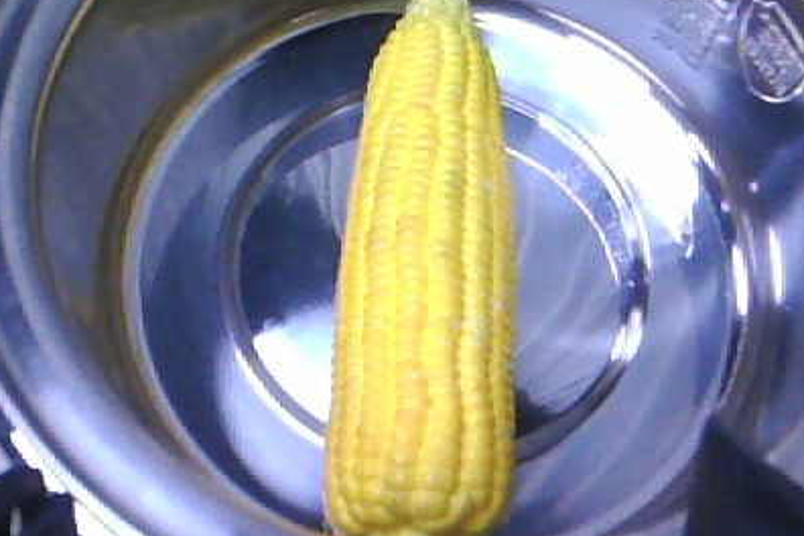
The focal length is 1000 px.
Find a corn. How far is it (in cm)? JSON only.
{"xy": [419, 423], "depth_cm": 23.4}
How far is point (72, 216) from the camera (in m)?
0.26
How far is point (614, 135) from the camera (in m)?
0.31
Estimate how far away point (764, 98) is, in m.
0.27
